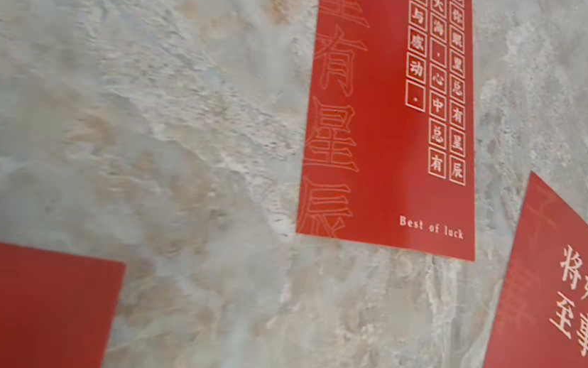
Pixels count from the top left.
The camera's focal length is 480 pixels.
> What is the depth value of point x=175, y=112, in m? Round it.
0.16
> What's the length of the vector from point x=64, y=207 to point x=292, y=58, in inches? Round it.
3
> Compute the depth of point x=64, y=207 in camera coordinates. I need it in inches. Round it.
6
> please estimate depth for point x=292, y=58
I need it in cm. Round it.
18
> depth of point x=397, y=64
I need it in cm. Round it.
21
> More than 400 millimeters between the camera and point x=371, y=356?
no
